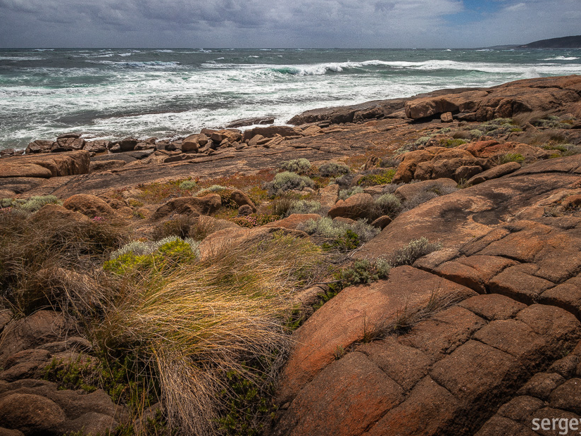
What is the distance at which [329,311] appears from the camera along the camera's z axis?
12.1 ft

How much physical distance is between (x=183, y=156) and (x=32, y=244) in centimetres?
1561

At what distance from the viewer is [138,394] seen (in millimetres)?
2977

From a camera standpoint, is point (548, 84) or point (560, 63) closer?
point (548, 84)

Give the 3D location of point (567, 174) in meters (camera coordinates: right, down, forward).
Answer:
(5.17, -0.82, 6.24)

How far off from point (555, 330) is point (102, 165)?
64.9 ft

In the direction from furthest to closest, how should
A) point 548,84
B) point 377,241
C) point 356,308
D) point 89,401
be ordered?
point 548,84, point 377,241, point 356,308, point 89,401

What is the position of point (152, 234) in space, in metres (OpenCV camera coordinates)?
(-2.78, 0.32, 7.05)

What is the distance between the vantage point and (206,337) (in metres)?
3.24

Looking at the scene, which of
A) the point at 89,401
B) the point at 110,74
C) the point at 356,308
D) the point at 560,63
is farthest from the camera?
the point at 560,63

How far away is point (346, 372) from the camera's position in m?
2.87

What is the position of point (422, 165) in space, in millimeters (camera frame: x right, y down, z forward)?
(3648, -1437, 9318)

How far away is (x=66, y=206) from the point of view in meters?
7.85

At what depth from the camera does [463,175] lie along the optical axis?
839 cm

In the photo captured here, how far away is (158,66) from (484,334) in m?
70.7

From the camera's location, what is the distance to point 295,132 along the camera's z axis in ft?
77.4

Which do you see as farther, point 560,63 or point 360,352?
point 560,63

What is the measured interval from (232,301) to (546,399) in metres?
2.71

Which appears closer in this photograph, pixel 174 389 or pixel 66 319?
pixel 174 389

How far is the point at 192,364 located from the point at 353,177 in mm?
9277

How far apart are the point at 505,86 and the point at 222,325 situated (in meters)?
28.8

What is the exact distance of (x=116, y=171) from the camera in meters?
16.3

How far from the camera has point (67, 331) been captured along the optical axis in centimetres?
351
